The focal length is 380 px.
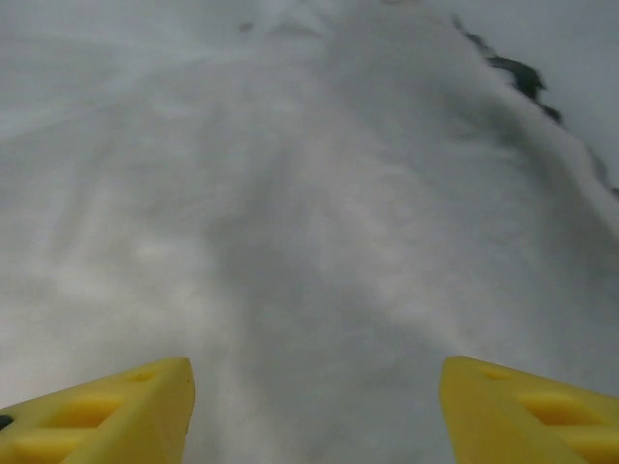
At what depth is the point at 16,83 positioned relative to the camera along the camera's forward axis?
5.97 inches

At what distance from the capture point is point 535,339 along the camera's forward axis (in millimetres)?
194

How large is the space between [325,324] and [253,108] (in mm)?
119

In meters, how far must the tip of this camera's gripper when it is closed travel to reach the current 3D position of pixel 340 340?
0.058

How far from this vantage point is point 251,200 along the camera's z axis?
0.168 meters

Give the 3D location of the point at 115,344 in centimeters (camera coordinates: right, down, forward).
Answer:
(-6.1, 3.4, 11.7)

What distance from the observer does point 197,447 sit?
0.112 meters

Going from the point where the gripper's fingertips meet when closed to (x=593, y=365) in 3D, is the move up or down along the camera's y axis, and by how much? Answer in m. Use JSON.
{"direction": "down", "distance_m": 0.035}

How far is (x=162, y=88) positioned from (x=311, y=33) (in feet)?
0.428

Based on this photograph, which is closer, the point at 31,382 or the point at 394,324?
the point at 31,382

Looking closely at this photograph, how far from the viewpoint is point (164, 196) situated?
0.498 ft

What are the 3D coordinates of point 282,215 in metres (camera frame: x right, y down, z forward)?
(-0.013, -0.009, 0.171)

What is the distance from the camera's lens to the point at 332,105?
0.753ft

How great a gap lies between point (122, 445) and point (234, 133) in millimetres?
149

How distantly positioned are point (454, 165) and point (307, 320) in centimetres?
16.0

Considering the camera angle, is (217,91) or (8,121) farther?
(217,91)

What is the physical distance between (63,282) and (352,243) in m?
0.115

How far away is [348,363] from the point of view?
0.146 m

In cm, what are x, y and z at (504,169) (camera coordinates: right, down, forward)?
(14.0, -4.8, 27.2)

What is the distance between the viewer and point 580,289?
23.3 cm

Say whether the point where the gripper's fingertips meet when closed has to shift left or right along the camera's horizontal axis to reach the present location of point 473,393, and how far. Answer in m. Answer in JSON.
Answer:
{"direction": "right", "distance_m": 0.032}

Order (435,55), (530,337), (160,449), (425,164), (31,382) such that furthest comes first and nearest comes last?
(435,55), (425,164), (530,337), (31,382), (160,449)

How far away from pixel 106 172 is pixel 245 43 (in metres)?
0.129

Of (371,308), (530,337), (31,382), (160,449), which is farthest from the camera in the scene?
(530,337)

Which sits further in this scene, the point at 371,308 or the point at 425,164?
the point at 425,164

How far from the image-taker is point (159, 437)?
0.249 feet

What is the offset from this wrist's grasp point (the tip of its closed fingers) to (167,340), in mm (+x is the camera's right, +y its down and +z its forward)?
(-48, 0, 31)
